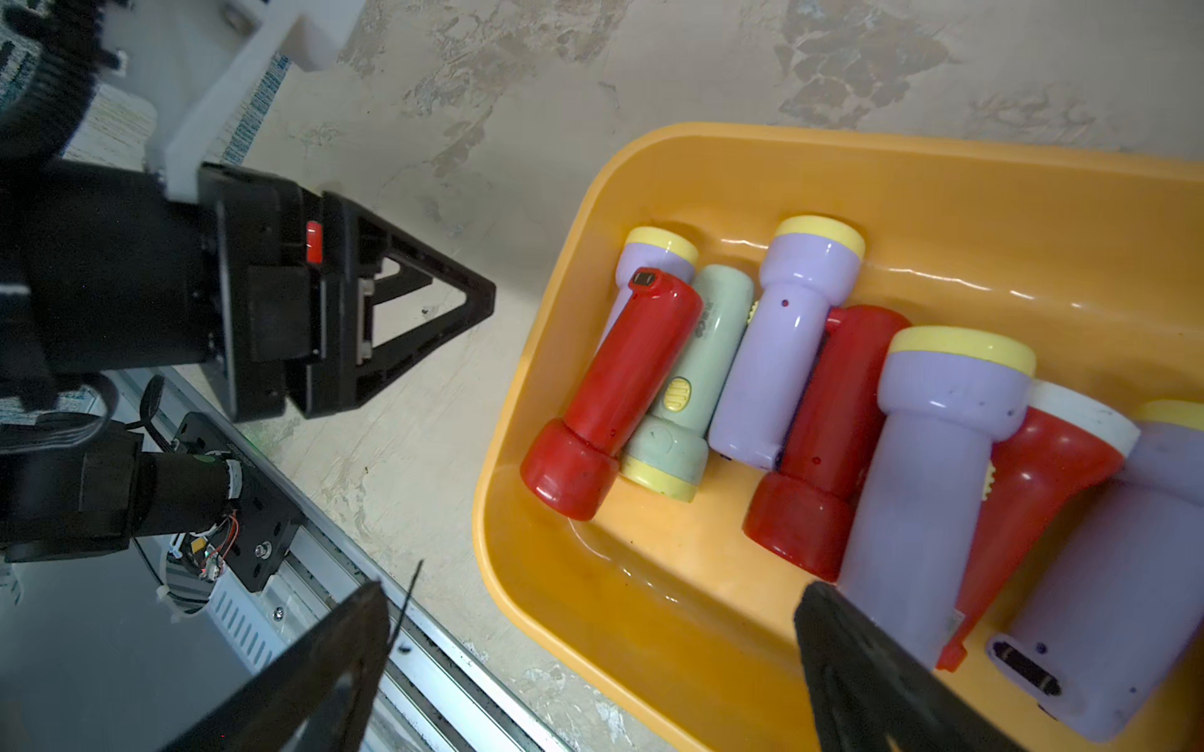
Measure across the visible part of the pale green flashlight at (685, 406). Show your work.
Actual span ≈ 12.0 cm
Edges: (652, 490), (739, 271)
Span in pixels = √((739 - 652)² + (490 - 271)²) = 236 px
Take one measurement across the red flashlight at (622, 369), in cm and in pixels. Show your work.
Actual span ≈ 12.7 cm
Edges: (549, 505), (673, 276)
Span in pixels = √((673 - 549)² + (505 - 276)²) = 260 px
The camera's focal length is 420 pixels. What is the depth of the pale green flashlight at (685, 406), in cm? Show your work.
Distance = focal length · actual span / span in pixels = 420 · 12.0 / 236 = 21.4 cm
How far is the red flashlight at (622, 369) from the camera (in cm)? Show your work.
Distance = focal length · actual span / span in pixels = 420 · 12.7 / 260 = 20.5 cm
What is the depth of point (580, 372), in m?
0.271
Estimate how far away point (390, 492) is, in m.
0.334
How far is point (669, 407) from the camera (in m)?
0.227
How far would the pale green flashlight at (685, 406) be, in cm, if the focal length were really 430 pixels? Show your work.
Distance = focal length · actual span / span in pixels = 430 · 12.0 / 236 = 21.9 cm
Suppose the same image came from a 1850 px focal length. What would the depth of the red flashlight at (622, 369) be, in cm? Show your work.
Distance = focal length · actual span / span in pixels = 1850 · 12.7 / 260 = 90.4 cm
